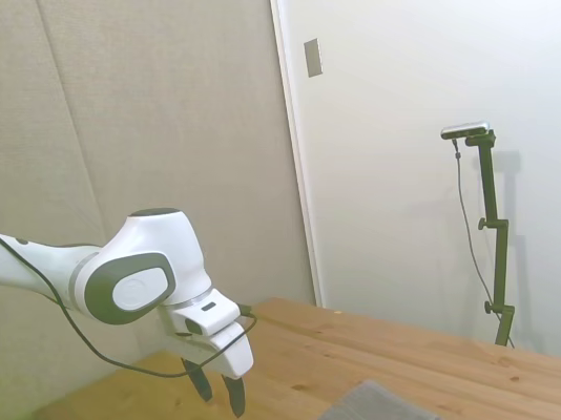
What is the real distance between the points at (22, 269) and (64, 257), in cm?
5.1
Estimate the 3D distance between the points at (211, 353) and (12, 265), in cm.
27.7
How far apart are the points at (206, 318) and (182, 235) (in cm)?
12.1
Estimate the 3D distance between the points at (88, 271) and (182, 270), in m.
0.114
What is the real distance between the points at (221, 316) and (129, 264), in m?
0.142
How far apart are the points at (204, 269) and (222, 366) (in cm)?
14.8
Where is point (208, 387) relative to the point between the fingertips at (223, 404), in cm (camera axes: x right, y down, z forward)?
-3.2, -2.2, 2.1
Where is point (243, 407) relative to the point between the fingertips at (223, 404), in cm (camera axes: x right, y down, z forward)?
4.0, -0.5, -2.8
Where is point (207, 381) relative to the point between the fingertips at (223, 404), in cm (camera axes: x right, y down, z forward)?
-3.3, -3.4, 1.9
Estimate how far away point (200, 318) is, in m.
0.582
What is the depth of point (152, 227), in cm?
55.3
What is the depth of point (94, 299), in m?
0.496
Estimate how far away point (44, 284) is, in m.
0.549
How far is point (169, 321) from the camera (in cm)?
60.5
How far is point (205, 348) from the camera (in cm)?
62.6
